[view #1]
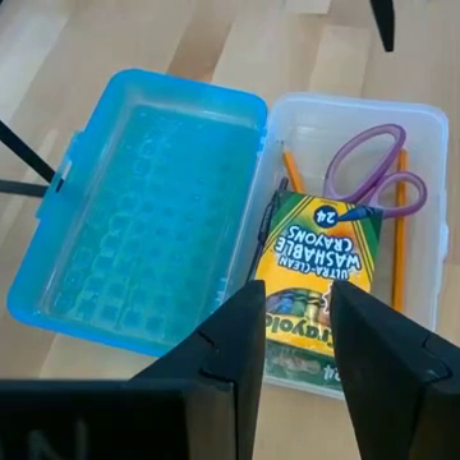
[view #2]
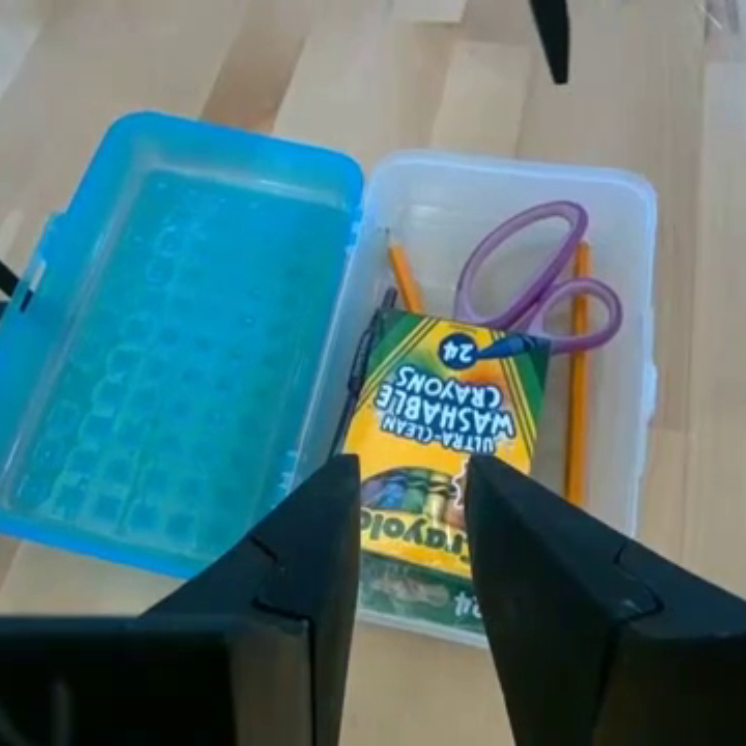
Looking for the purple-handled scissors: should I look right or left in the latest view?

Right.

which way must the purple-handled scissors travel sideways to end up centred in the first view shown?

Left.

